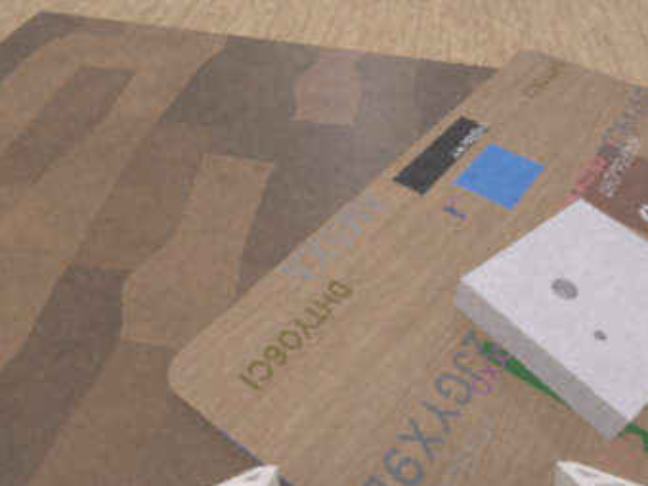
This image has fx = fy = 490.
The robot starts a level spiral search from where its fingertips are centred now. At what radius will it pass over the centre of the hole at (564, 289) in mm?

117

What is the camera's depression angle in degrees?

46

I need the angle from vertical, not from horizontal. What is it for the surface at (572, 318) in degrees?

90

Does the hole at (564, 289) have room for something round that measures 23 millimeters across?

no

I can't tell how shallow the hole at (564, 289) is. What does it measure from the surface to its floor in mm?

8

